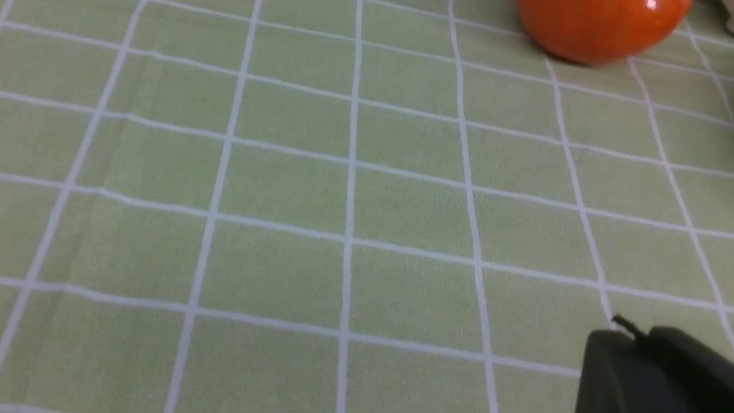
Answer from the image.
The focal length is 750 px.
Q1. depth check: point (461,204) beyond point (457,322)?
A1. yes

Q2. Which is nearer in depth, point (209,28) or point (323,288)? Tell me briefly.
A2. Weighing point (209,28) against point (323,288) for camera distance, the nearer is point (323,288).

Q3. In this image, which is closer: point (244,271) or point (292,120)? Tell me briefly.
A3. Depth-wise, of point (244,271) and point (292,120), the nearer is point (244,271).

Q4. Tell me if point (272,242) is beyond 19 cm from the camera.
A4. yes

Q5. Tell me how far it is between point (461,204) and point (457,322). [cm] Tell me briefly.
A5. Straight-line distance, point (461,204) to point (457,322): 5 cm.

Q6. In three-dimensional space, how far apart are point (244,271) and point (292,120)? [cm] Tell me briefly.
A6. distance from point (244,271) to point (292,120) is roughly 8 cm

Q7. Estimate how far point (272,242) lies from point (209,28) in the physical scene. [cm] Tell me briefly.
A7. The distance separating point (209,28) and point (272,242) is roughly 12 cm.

